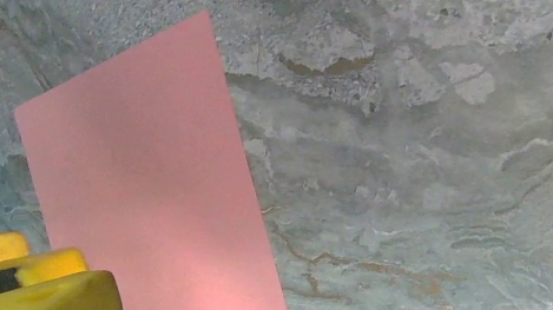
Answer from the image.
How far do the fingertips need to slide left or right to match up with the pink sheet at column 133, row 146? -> The lateral move that lines the hand up with the pink sheet at column 133, row 146 is 10.6 centimetres left.
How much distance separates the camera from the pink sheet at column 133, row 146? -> Relative to the camera, the pink sheet at column 133, row 146 sits at a depth of 23.3 centimetres.
